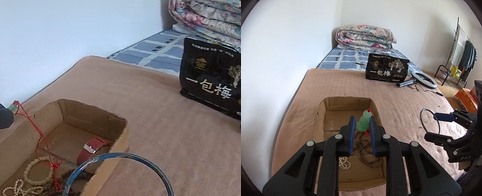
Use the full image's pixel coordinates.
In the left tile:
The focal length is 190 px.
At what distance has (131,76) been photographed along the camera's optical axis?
559 mm

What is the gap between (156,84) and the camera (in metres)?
0.517

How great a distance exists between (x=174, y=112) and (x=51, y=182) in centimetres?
28.9

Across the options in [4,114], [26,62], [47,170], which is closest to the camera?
[4,114]

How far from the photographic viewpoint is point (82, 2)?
1.927 ft

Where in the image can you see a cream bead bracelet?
[39, 171]

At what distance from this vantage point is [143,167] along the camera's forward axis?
0.302 meters

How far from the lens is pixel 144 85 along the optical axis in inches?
20.25

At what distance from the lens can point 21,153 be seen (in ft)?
1.022

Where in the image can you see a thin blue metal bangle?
(118,160)

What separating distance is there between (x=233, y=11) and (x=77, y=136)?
97.2cm

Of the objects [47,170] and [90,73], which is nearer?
[47,170]

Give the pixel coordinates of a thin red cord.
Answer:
(37, 130)

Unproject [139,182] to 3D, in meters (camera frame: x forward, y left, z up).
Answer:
(0.278, -0.030, -0.129)

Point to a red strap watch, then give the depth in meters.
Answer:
(94, 148), 0.259 meters

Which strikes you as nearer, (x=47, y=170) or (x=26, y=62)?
(x=47, y=170)

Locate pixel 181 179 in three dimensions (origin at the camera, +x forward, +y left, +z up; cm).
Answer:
(27.6, -9.8, -12.5)

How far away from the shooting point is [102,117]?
337 millimetres

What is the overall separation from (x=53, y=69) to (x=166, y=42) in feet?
1.841

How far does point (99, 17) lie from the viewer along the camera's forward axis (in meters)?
0.672

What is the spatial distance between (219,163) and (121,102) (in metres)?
0.255
